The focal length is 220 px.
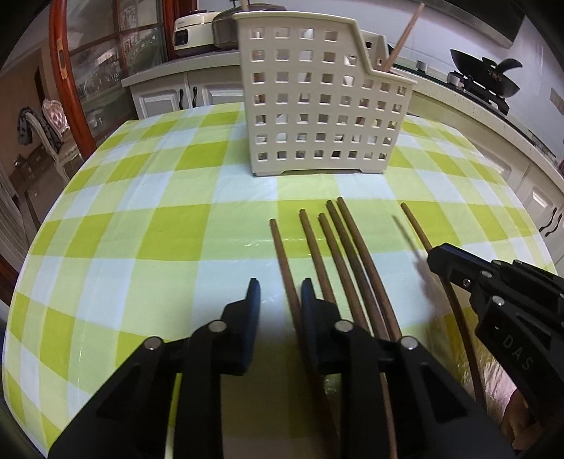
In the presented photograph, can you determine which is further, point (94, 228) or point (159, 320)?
point (94, 228)

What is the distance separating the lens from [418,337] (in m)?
0.107

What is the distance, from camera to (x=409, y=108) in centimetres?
40.0

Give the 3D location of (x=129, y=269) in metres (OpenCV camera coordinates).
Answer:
(-0.117, 0.029, 0.137)

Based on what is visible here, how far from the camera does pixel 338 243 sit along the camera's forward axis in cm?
15.4

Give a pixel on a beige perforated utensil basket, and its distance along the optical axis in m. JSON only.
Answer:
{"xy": [317, 101], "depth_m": 0.146}

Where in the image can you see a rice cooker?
(192, 31)

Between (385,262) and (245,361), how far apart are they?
121mm

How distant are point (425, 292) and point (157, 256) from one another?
0.653 feet

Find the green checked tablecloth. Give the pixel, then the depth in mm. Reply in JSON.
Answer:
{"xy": [141, 226], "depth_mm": 164}

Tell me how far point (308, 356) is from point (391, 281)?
76mm

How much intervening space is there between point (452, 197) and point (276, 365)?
0.249 meters

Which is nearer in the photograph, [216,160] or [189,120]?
[216,160]

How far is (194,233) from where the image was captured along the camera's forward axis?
0.159 m

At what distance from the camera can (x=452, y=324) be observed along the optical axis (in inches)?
4.30

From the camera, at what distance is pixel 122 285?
12.8cm

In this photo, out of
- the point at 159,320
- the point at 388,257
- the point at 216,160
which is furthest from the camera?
the point at 216,160

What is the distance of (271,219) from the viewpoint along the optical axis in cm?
16.7

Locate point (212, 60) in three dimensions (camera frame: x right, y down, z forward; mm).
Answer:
(-198, -490, 457)

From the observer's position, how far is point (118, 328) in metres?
0.108
